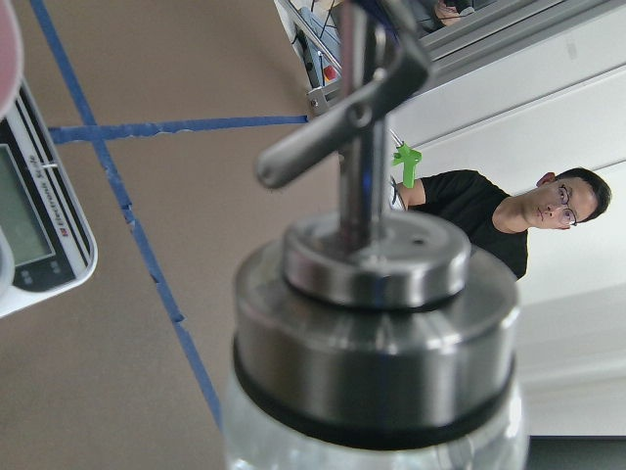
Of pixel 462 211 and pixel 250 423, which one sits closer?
pixel 250 423

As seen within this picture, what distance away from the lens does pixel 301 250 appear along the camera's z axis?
0.554 ft

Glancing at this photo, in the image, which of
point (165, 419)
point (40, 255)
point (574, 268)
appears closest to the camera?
point (40, 255)

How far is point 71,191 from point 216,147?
0.179 m

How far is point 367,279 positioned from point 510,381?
3.53 inches

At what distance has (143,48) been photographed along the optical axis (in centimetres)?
34.9

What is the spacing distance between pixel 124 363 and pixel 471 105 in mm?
2363

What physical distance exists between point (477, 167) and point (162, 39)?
2.245 meters

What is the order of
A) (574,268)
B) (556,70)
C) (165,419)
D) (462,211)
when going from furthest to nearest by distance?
(574,268) > (556,70) > (462,211) > (165,419)

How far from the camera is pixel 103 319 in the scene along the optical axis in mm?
247

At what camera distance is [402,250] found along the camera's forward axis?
0.551ft

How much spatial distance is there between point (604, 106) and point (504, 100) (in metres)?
0.444

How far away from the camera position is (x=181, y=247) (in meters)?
0.318

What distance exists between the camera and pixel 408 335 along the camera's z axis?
5.88 inches

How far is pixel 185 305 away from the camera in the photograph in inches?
11.97

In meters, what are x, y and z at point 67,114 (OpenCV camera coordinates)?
(-0.146, -0.071, 0.268)

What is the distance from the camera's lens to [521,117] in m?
2.247

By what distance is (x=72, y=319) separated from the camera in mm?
231

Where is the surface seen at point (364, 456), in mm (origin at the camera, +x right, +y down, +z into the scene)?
(17, 76, 155)

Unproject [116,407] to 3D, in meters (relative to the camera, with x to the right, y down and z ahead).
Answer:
(-0.104, 0.092, 0.238)

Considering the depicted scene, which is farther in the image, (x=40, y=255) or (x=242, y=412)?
(x=40, y=255)

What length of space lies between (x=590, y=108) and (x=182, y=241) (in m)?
2.369

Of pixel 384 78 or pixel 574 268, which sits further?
pixel 574 268
